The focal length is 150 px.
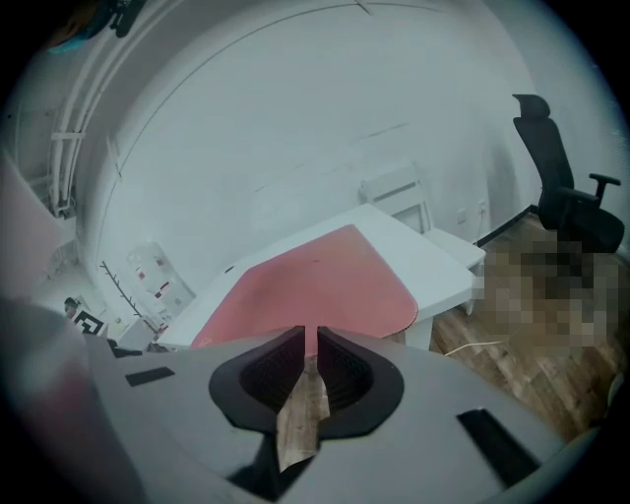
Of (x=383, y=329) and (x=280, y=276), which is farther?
(x=280, y=276)

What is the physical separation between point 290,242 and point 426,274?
0.534 meters

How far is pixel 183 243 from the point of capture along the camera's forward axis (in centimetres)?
94.8

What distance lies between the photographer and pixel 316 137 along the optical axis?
68.4cm

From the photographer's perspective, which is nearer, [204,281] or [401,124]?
[401,124]

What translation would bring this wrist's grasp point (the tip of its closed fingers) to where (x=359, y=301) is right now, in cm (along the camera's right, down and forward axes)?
(6.9, 1.5, 8.7)

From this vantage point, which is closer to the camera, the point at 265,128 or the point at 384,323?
the point at 384,323

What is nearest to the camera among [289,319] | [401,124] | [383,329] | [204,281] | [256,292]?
[383,329]

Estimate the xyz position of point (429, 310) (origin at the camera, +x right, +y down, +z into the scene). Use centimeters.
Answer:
(13.1, 6.6, 13.7)

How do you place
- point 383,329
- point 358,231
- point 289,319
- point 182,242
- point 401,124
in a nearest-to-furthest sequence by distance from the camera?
1. point 383,329
2. point 289,319
3. point 358,231
4. point 401,124
5. point 182,242

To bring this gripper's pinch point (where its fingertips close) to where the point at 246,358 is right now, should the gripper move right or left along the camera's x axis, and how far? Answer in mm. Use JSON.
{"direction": "left", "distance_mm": 25}

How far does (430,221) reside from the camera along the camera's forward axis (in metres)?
0.775

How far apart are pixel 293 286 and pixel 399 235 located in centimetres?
24.9

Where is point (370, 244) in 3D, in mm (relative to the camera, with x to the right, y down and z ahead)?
(123, -16, 311)

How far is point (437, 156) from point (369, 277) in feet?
3.404

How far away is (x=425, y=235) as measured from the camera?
0.766m

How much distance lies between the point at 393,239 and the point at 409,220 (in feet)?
2.429

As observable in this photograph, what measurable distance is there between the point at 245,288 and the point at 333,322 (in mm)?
320

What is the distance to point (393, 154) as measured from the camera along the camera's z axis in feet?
2.289

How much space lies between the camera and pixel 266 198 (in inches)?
32.32

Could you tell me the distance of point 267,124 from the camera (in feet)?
2.136

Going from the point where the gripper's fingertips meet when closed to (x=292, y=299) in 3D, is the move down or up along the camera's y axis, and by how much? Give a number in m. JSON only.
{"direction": "down", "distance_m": 0.036}

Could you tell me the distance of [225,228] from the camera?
2.944ft

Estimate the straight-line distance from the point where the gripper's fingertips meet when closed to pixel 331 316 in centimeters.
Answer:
9.9

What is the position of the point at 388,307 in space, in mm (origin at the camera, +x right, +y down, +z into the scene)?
(90, 68, 164)

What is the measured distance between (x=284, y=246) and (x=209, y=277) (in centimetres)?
88.8

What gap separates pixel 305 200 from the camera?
82.4 cm
